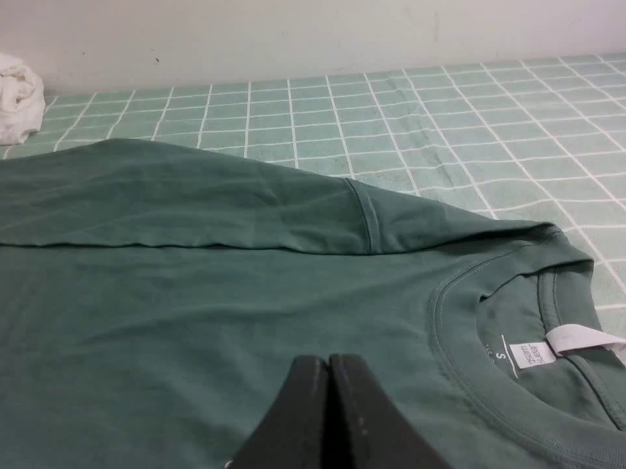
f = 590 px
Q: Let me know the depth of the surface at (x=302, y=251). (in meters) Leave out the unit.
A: 0.415
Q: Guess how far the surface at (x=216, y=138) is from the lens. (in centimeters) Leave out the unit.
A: 60.3
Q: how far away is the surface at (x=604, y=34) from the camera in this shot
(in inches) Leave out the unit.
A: 30.2
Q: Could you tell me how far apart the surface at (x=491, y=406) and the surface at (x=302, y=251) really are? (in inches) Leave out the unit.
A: 6.8
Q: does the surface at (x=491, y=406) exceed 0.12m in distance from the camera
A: yes
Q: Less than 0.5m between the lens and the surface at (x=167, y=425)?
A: yes
